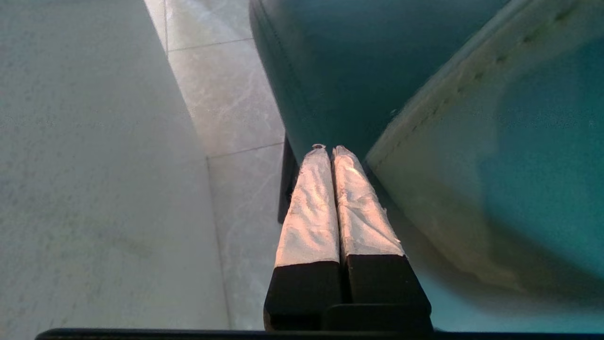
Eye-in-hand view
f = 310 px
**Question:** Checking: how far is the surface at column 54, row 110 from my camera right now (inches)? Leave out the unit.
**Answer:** 7.9

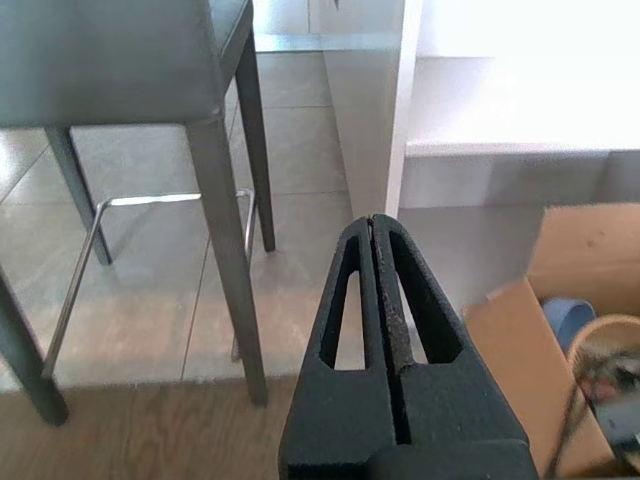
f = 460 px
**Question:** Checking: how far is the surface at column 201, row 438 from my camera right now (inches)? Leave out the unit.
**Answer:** 30.2

